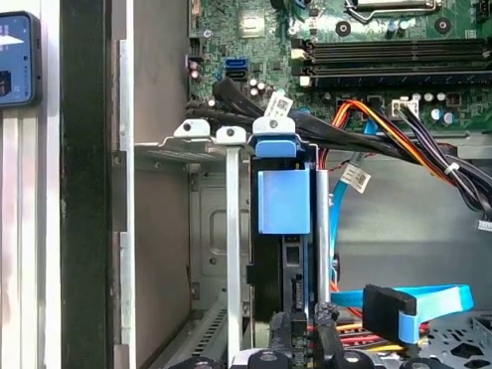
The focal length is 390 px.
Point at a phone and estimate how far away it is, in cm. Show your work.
Position in the image: (2, 42)
Edge pixels: (1, 13), (1, 108)
Size in pixels = 108 - 13 = 95 px
Physical size ≈ 8.0 cm
Distance from the camera = focal length * physical size / size in pixels = 390 * 8.0 / 95 = 32.8 cm
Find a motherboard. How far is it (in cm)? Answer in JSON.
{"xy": [386, 20], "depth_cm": 29.9}
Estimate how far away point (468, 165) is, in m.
0.246
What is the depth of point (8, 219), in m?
0.336
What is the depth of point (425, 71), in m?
0.288
